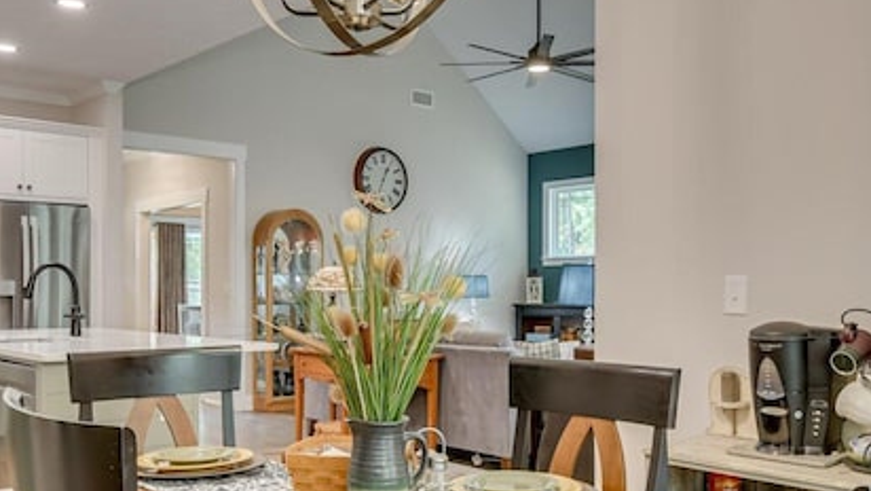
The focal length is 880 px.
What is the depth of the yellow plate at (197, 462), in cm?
197.3
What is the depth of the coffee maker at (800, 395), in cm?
227.0
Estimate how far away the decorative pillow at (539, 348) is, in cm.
627.3
